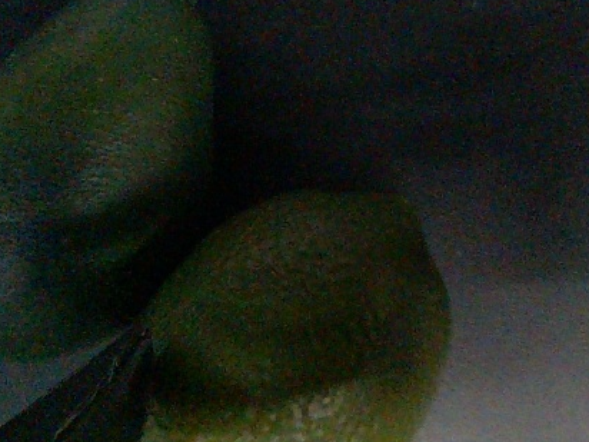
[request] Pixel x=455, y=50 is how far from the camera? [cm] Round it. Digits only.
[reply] 15
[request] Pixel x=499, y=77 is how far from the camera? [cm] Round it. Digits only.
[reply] 15
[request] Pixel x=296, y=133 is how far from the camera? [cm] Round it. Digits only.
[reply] 16
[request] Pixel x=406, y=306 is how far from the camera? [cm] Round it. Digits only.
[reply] 11
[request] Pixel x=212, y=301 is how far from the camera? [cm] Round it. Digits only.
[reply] 10
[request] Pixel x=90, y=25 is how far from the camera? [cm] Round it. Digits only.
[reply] 12
